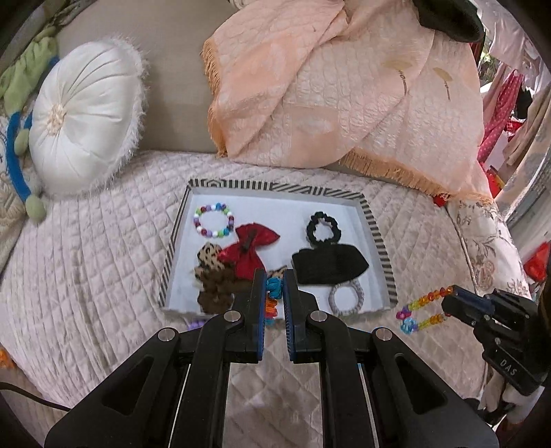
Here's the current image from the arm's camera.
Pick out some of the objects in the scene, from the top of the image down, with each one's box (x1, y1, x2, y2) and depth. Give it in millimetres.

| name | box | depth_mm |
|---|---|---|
| white tray | [159, 179, 397, 318] | 381 |
| black scrunchie | [306, 212, 342, 247] | 362 |
| red hair bow | [217, 223, 280, 281] | 276 |
| black hat | [292, 244, 369, 285] | 296 |
| brown scrunchie | [197, 268, 252, 314] | 239 |

